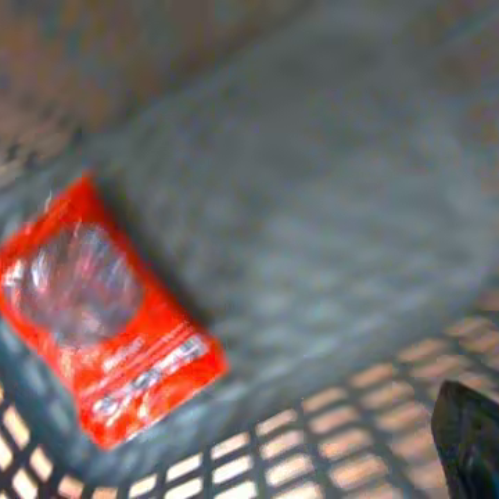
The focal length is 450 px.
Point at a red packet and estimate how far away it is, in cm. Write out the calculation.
Position in the image: (93, 329)
Edge pixels: (23, 229), (167, 415)
Span in the image = sqrt((167 - 23)^2 + (415 - 229)^2) = 235 px
True span: about 16.2 cm
Distance = focal length * true span / span in the image = 450 * 16.2 / 235 = 31.0 cm
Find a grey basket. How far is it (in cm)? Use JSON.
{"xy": [368, 208], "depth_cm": 30.4}
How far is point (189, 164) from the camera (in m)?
0.301
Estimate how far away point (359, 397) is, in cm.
28.6
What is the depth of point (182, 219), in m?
0.308
